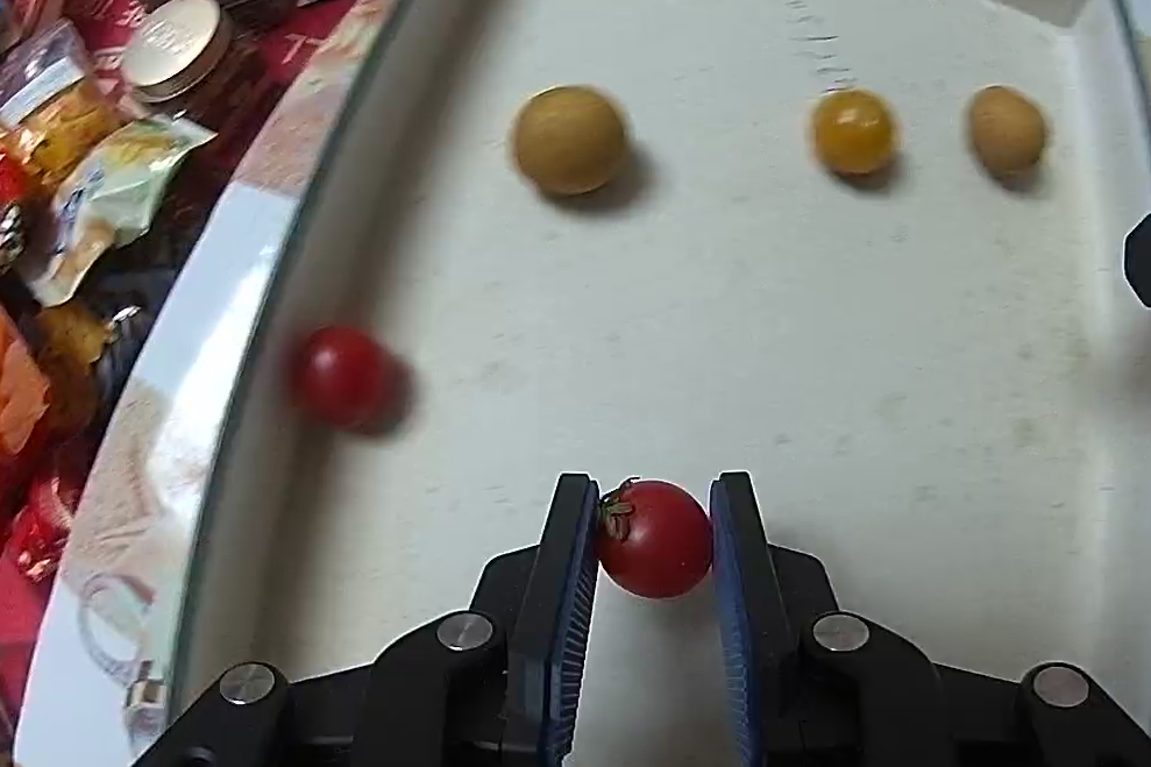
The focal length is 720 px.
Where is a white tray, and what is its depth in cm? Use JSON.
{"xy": [949, 399], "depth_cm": 16.5}
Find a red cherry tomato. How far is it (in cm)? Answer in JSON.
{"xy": [658, 535], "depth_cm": 10.8}
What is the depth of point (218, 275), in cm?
16.9
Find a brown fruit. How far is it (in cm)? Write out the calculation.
Location: (567, 136)
Endpoints: (513, 149), (627, 131)
Apparent size = √((627 - 513)² + (149 - 131)²) = 115 px
Actual size ≈ 2.6 cm
Distance from the camera = focal length × actual size / apparent size = 720 × 2.6 / 115 = 16.3 cm
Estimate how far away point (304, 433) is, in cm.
14.5
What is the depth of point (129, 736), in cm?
12.1
